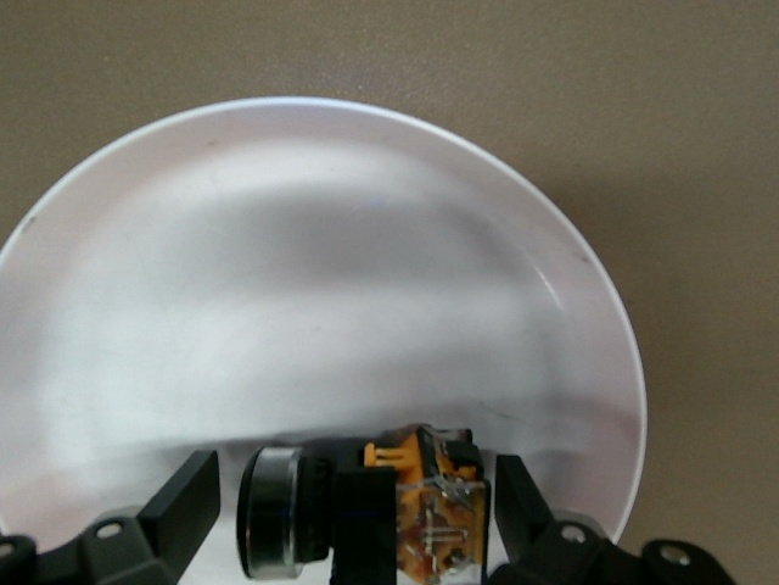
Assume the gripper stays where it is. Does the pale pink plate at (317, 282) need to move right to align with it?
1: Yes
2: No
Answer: 1
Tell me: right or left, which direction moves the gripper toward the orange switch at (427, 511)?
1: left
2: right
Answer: 2
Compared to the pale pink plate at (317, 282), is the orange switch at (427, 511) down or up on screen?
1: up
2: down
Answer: 2
